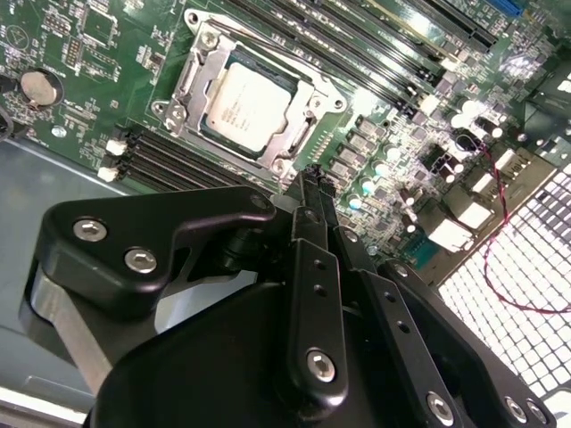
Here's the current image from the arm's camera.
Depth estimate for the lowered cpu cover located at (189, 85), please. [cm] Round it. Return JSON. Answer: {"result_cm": 20}
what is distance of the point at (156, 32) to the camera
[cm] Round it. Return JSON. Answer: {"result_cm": 20}
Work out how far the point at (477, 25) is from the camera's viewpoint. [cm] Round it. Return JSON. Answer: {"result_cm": 18}
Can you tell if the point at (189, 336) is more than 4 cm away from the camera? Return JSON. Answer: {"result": true}
